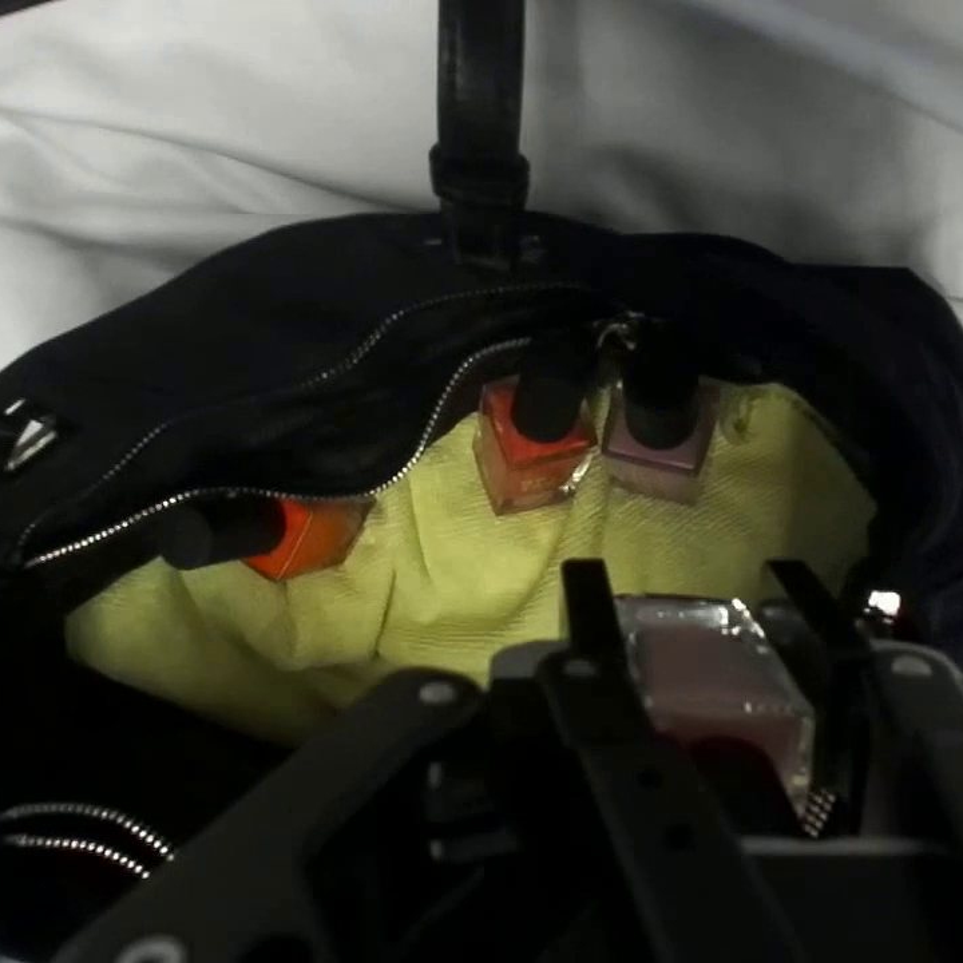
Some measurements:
Input: depth from camera for the mauve nail polish bottle @ (657, 439)
Use cm.
Output: 24.7 centimeters
Input: For my lab report, what is the width of the mauve nail polish bottle @ (657, 439) (cm)?
Output: 2.7 centimeters
